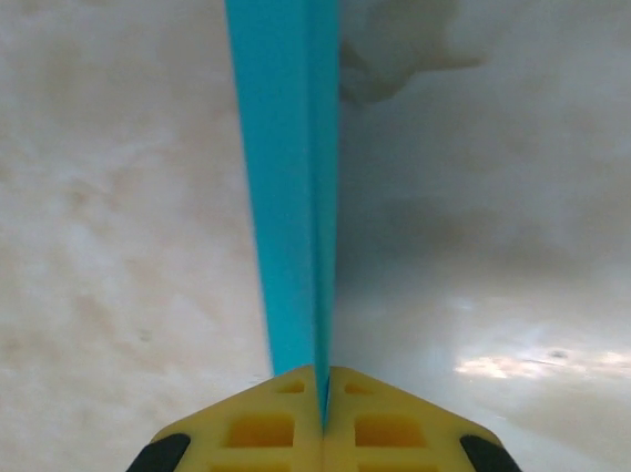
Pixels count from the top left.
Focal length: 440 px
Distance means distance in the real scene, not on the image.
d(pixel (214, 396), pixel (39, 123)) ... 141 mm
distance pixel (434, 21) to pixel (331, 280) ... 84 mm
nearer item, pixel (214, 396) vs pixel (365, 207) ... pixel (365, 207)
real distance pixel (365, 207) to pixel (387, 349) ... 48 mm
